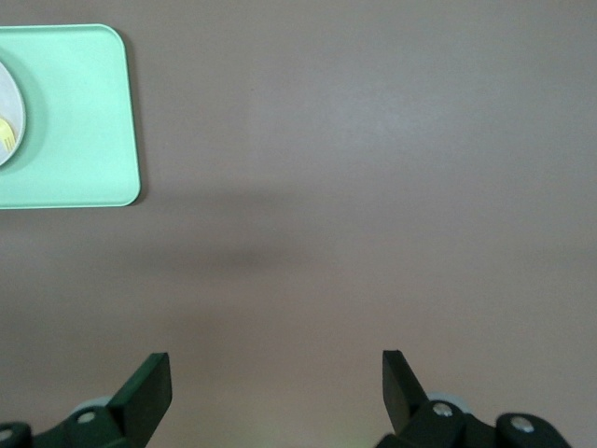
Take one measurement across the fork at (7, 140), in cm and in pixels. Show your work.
Physical span ~ 4.2 cm
Edge pixels: (7, 123), (7, 151)
Span in the image = 151 - 123 = 28 px
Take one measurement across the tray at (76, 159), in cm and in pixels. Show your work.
Physical span ~ 26.7 cm
Edge pixels: (66, 26), (70, 207)
Span in the image = sqrt((70 - 66)**2 + (207 - 26)**2) = 181 px
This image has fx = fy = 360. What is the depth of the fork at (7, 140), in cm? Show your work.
Depth = focal length * physical span / span in the image = 360 * 4.2 / 28 = 54.0 cm
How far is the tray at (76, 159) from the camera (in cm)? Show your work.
Depth = focal length * physical span / span in the image = 360 * 26.7 / 181 = 53.1 cm
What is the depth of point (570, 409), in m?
0.62
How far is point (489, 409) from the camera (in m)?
0.62
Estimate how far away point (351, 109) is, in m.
0.53
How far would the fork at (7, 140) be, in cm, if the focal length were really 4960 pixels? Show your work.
Depth = focal length * physical span / span in the image = 4960 * 4.2 / 28 = 744.0 cm
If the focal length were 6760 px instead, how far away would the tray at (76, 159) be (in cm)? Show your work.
Depth = focal length * physical span / span in the image = 6760 * 26.7 / 181 = 997.2 cm
